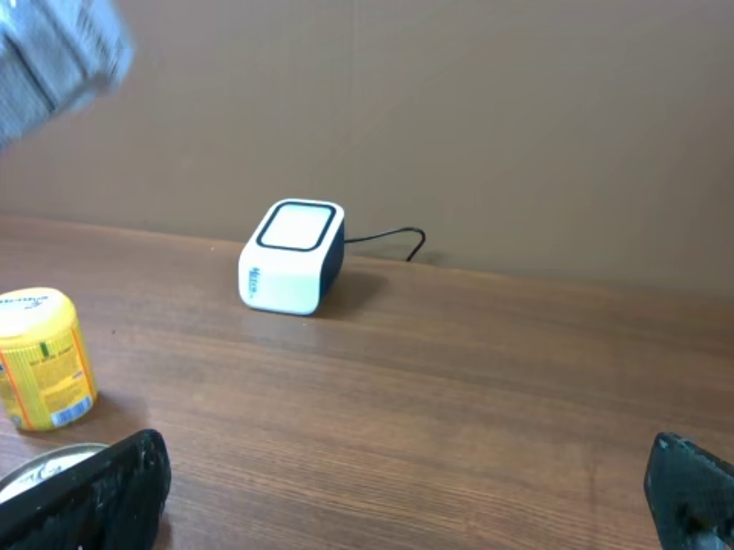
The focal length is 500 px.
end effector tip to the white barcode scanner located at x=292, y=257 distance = 17.0 in
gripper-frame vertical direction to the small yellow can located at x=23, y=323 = down
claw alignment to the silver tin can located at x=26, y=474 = left 8.6 in; down 5.9 in
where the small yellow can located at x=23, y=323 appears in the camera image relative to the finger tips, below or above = above
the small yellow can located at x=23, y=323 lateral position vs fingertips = left 10.1 in
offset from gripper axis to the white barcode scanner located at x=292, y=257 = left 4.7 in; down 4.9 in
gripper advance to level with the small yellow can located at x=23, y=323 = 8.2 in
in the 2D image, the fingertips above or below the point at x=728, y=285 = below
